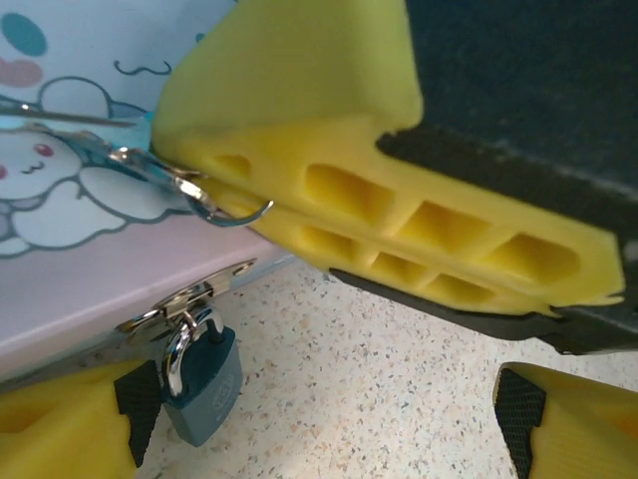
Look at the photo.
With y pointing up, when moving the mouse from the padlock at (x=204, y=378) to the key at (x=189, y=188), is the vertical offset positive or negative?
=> Positive.
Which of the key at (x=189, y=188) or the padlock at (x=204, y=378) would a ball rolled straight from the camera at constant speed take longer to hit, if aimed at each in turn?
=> The padlock.
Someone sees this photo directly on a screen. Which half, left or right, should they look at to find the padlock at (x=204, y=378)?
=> Left.
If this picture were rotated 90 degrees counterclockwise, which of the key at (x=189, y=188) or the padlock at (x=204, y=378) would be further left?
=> The key.
